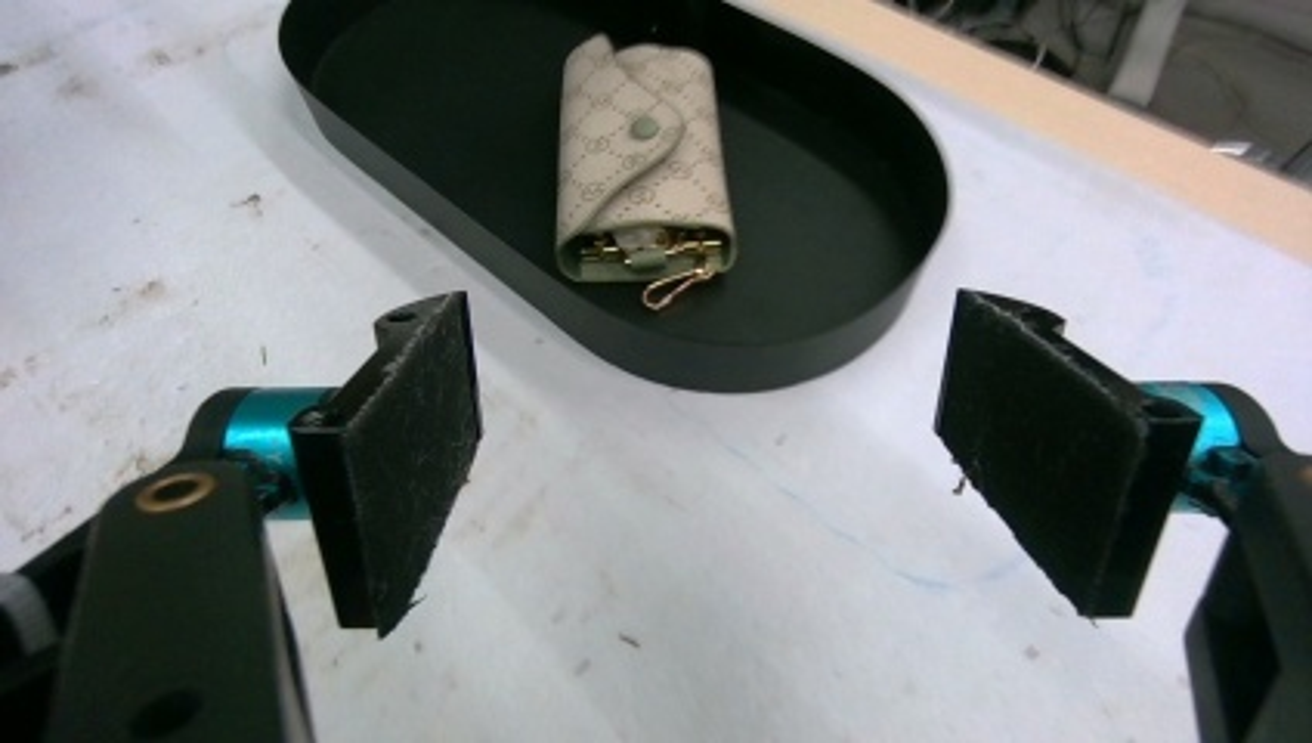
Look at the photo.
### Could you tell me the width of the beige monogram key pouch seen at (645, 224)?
57 mm

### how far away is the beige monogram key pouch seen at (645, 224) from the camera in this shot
225 mm

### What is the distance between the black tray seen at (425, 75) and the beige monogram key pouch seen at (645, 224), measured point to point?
159 mm

